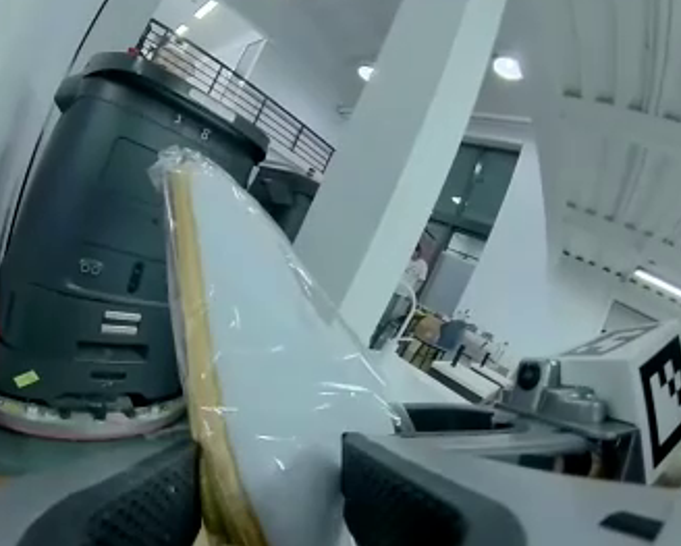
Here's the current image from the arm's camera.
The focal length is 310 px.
How far back from the lens is the dark machine @ (111,260)?
0.61 m.
How far back from the lens is the spot at (223,63)?
5.11 m.
How far back from the lens is the spot at (455,256)?
6.13 m.
How far back from the lens is the spot at (501,127)?
5.85 m.
How far back from the lens is the spot at (484,204)?
6.08 m.
How far back from the lens is the spot at (370,223)?
0.75 m.
distance from camera to the spot at (486,108)?
5.47 m.
How far is the spot at (65,252) from where the picture was taken?
0.53 m.
